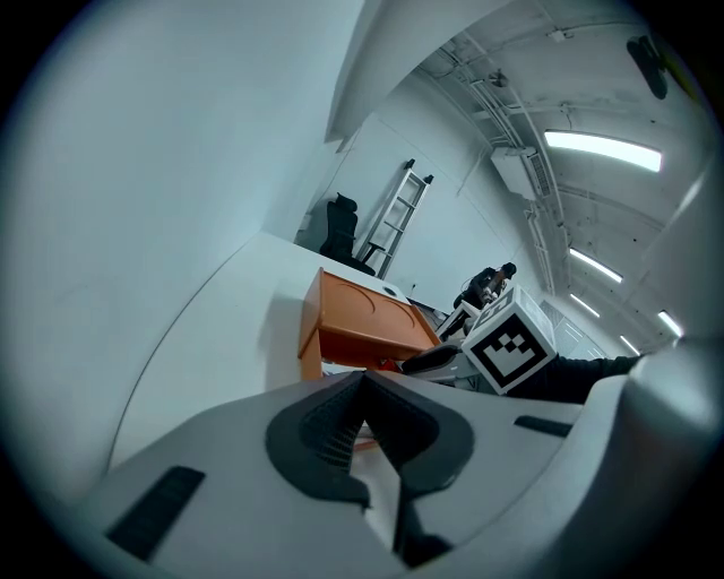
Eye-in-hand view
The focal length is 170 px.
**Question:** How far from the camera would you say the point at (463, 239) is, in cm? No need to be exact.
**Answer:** It's 291 cm away.

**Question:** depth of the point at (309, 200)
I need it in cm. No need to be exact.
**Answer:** That's 139 cm.

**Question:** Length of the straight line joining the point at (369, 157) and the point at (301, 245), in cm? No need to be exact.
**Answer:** About 147 cm, straight-line.

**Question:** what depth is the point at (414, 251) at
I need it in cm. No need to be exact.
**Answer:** Roughly 279 cm from the viewpoint.

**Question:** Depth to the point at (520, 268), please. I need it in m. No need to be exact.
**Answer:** The point at (520, 268) sits about 3.99 m away.

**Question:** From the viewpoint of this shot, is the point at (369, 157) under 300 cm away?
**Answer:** Yes.

